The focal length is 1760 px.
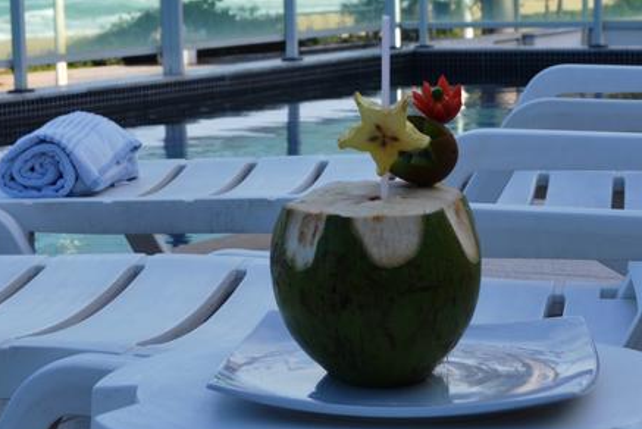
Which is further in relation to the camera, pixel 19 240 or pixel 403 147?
pixel 19 240

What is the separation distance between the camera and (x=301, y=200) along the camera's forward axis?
4.80 ft

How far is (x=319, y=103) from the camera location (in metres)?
10.0

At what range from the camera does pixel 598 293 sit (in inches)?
95.6

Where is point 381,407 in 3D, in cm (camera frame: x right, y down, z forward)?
(5, 15, 136)

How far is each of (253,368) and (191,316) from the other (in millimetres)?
591

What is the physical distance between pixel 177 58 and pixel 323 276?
29.0ft

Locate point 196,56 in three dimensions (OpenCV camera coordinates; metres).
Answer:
(-0.74, -0.94, 10.45)

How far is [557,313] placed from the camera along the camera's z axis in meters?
2.25

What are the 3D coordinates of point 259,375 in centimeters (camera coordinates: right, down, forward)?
(-5, 13, 148)

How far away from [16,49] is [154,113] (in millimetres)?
866

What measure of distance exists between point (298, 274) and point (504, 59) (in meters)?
10.2

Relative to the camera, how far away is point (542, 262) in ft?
14.4

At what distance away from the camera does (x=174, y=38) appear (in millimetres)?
10151

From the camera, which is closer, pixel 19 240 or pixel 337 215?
pixel 337 215

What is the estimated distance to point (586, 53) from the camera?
36.7 feet

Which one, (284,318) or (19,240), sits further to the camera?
(19,240)

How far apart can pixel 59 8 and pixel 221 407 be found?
833 centimetres

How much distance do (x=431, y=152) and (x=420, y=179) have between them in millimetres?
27

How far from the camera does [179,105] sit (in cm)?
1004

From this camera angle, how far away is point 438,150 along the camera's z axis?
4.87 feet
